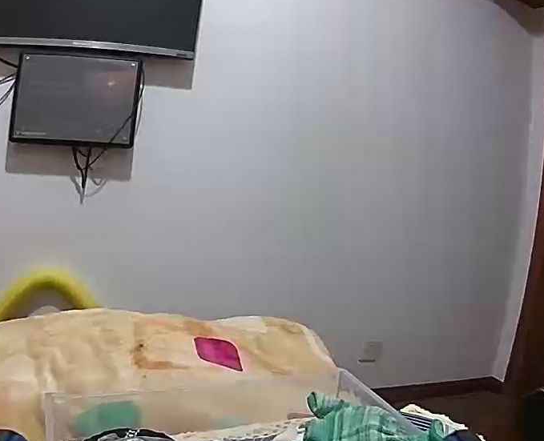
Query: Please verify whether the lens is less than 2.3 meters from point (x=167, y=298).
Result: Yes.
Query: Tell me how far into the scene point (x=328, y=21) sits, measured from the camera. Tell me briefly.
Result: It's 1.78 meters away.
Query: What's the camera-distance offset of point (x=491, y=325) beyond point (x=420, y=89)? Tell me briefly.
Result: That's about 0.34 meters.
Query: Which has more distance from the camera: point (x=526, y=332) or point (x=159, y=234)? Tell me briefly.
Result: That's point (x=526, y=332).
